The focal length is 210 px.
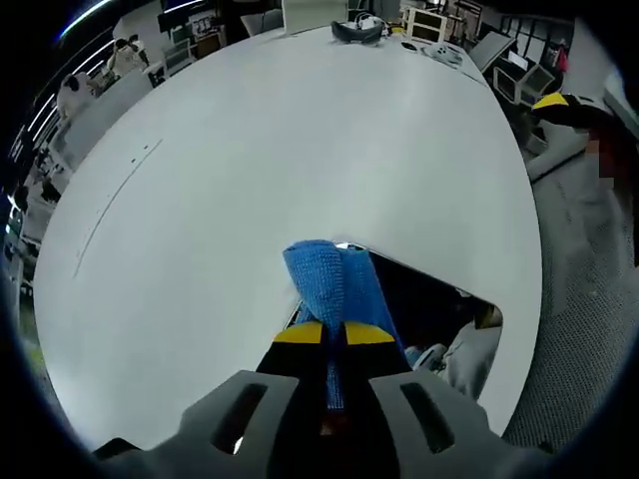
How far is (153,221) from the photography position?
0.181m

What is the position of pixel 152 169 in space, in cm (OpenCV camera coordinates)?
(-26.6, -10.1, 22.5)

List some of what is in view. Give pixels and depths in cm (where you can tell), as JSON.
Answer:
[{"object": "blue knitted cleaning cloth", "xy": [334, 283], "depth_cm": 11.7}, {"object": "dark mirror", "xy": [429, 305]}, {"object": "white table", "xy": [250, 150], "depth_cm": 22.0}]

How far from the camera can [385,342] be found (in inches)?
3.47

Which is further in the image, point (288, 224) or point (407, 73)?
point (407, 73)

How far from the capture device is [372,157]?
8.17 inches

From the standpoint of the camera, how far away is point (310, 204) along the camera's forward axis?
7.14 inches

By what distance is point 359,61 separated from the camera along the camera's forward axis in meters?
0.379

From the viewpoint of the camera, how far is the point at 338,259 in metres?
0.123

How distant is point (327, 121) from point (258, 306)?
22.5cm

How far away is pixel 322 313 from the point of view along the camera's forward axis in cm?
11.1

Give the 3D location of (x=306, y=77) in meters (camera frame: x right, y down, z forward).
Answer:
(-0.043, -0.306, 0.323)

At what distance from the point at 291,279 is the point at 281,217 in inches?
2.19

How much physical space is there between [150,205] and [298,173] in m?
0.194

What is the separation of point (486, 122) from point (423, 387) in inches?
16.78

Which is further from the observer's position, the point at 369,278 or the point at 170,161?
the point at 170,161

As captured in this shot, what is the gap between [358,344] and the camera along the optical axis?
0.291ft

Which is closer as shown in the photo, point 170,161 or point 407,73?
point 170,161
